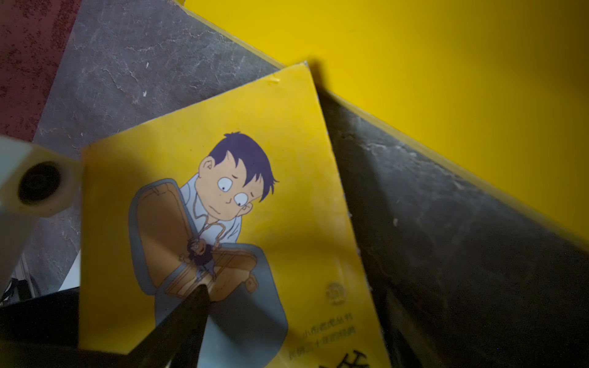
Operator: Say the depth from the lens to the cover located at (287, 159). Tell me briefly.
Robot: 3.9 inches.
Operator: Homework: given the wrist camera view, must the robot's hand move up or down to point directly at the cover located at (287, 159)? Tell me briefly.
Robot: Move the hand up.
